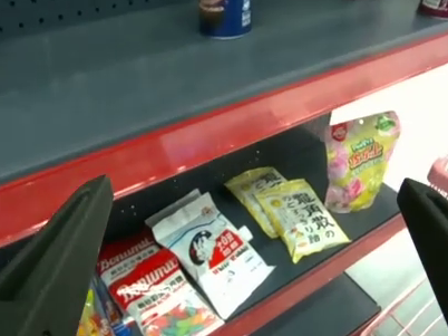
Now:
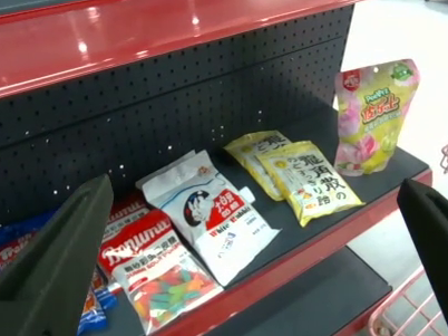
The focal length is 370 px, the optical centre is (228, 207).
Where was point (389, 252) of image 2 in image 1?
[379, 275]
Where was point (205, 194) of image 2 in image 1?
[208, 234]
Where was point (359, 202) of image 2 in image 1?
[346, 239]
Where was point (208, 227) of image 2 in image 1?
[211, 265]
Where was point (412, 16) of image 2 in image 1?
hidden
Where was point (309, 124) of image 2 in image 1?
[303, 160]
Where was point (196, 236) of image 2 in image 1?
[200, 274]
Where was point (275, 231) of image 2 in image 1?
[270, 268]
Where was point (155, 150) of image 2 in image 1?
[163, 189]
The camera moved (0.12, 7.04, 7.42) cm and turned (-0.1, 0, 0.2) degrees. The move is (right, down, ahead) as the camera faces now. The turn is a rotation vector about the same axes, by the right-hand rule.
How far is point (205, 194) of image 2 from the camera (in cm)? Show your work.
Match in image 1: (208, 234)
Lens distortion: small
With the camera's turn undone = (208, 234) rotated by (0.1, 0, -0.2) degrees = (208, 233)
Disparity in y = 233 - 194 = 39 px
Pixels from centre = 233 - 207 = 26 px
Depth = (focal length × move down - pixels from centre × move ahead) / disparity = (370 × 7.04 - 26 × 7.42) / 39 = (2604.8 - 192.92) / 39 = 2411.88 / 39 = 61.8 cm
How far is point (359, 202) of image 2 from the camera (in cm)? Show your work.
Match in image 1: (346, 239)
Lens distortion: small
With the camera's turn undone = (346, 239) rotated by (0.1, 0, -0.2) degrees = (346, 238)
Disparity in y = 238 - 202 = 36 px
Pixels from centre = 238 - 207 = 31 px
Depth = (focal length × move down - pixels from centre × move ahead) / disparity = (370 × 7.04 - 31 × 7.42) / 36 = (2604.8 - 230.02) / 36 = 2374.78 / 36 = 66.0 cm
